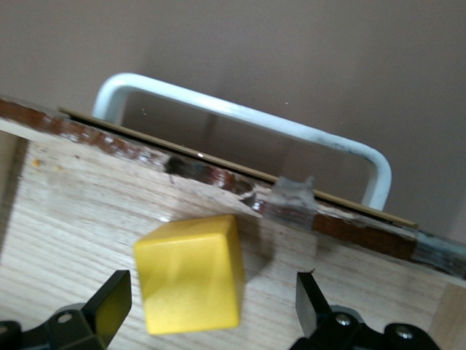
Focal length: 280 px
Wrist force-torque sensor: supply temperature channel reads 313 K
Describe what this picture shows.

A yellow block sits on a light wood-grain surface between two black gripper fingers, near a worn brown edge with a pale curved handle beyond it.

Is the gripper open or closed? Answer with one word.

Open

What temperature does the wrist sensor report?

313 K

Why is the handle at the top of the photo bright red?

It isn't red; the handle is a pale white or light grey.

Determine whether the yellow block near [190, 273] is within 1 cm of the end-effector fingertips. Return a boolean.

false

